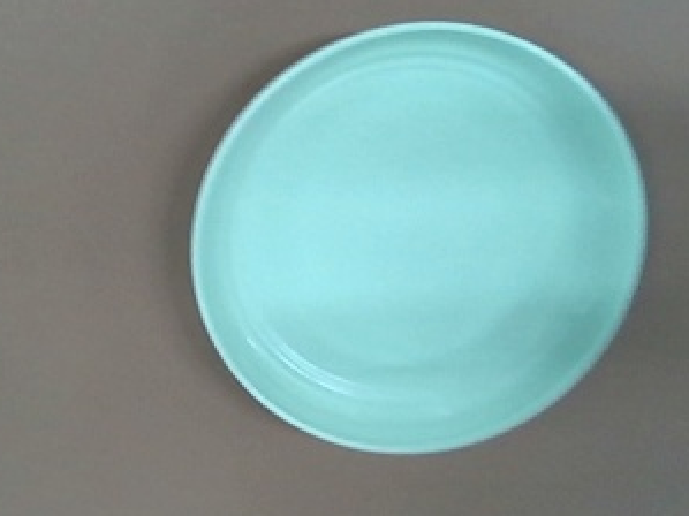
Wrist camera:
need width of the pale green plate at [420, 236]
Just about 19.9 cm.
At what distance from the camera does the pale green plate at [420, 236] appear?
I'd say 40.8 cm.
